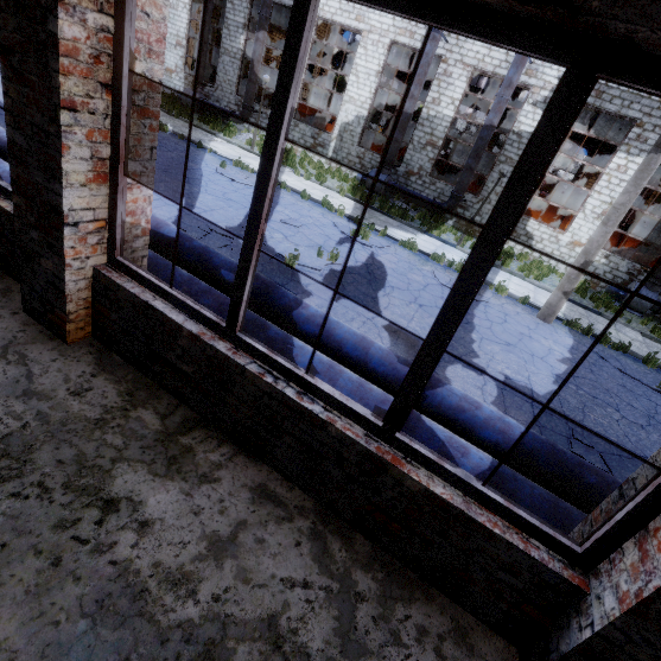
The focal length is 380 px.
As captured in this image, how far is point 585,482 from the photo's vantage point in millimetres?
3785

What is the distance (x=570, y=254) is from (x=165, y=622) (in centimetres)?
2083

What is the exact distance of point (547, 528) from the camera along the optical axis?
212cm

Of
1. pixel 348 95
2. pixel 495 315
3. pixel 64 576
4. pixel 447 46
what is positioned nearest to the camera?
pixel 64 576

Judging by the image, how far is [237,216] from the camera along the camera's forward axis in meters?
10.7

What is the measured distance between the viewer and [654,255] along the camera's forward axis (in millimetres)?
18564

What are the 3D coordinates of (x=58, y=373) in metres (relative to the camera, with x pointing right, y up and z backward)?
(-2.07, -0.32, -3.01)

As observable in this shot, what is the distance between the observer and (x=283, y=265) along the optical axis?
8.71m

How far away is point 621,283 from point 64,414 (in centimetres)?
2146

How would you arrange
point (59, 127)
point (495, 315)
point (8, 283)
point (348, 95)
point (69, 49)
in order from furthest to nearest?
point (348, 95) → point (495, 315) → point (8, 283) → point (59, 127) → point (69, 49)

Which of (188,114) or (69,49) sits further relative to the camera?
(188,114)

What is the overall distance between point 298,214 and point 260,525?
11.5m

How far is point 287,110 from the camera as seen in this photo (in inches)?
78.7

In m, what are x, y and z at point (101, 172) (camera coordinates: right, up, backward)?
(-1.63, 1.13, -2.75)

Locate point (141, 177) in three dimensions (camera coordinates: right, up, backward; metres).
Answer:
(-1.48, 1.21, -3.03)

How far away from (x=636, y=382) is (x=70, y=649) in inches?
476

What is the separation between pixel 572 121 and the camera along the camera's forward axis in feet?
97.9

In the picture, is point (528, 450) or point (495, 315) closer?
point (528, 450)

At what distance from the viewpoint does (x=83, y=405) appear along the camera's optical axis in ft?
9.34

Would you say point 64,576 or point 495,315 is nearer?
point 64,576

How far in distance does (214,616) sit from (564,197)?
3884cm

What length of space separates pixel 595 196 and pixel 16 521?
2118 cm

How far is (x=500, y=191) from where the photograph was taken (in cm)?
1834
